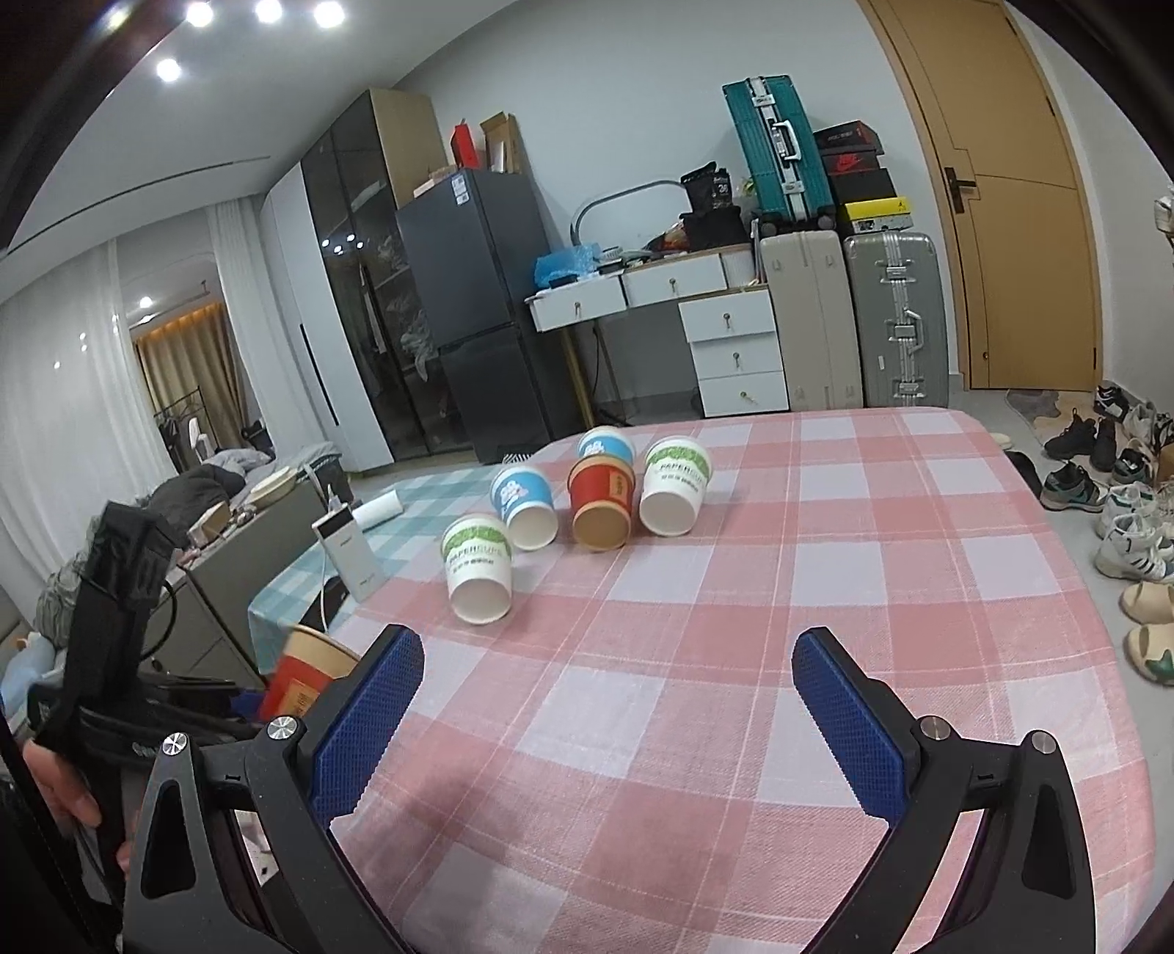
(1) Is the red paper cup at (601, 485)'s width under 8 cm?
[A] Yes
[B] No
Solution: A
(2) Give an estimate of the overall length of the red paper cup at (601, 485).
[A] 10.2 cm
[B] 7.2 cm
Solution: A
(3) Tell me which of the white power bank at (340, 534) and the pink checked cloth is more distant from the lens.
[A] the white power bank
[B] the pink checked cloth
Solution: A
(4) I'd like the distance from the camera to the red paper cup at (601, 485).
[A] 152.5 cm
[B] 284.1 cm
[C] 44.0 cm
[D] 81.9 cm
Solution: C
